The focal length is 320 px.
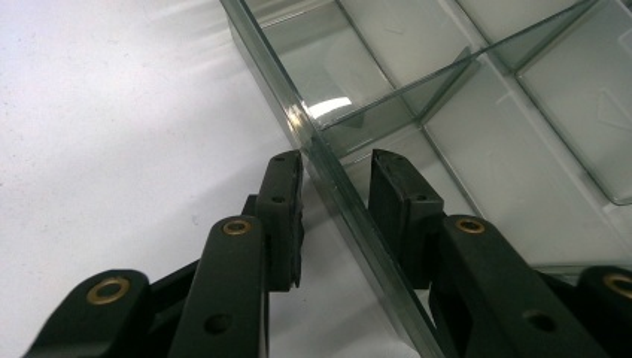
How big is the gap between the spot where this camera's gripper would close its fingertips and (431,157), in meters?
0.04

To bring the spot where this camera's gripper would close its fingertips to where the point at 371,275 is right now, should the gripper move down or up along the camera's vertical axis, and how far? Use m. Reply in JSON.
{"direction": "down", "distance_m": 0.028}

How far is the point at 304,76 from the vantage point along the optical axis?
12.4 centimetres

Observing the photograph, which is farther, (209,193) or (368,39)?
(368,39)

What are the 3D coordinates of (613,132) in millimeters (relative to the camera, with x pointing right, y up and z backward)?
(99, 16, -107)

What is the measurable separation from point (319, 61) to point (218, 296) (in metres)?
0.10

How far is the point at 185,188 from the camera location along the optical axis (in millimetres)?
109

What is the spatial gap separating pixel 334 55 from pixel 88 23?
0.10 m

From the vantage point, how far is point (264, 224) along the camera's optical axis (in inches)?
2.66

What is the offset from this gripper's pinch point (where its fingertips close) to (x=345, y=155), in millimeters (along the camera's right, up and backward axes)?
(0, 10, -2)

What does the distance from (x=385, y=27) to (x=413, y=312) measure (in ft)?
0.36

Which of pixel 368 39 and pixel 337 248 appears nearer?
pixel 337 248

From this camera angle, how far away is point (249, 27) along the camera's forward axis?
7.8 cm

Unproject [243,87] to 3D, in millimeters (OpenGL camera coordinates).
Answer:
(-27, 34, -121)

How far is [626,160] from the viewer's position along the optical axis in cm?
10.8

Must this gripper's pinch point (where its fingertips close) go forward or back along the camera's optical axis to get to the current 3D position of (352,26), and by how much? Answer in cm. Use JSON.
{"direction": "forward", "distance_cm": 2.0}

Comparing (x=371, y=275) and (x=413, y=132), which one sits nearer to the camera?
(x=371, y=275)

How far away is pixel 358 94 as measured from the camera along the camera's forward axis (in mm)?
124

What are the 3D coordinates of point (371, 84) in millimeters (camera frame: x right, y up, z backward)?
(22, 37, -125)

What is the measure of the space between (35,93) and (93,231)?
56mm

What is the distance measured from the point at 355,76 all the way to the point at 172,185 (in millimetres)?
78

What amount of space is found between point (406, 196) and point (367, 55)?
0.08 metres

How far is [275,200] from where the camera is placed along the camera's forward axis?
70 mm

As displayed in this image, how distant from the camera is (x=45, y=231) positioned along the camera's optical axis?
0.332 feet

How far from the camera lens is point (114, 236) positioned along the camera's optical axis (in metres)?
0.10
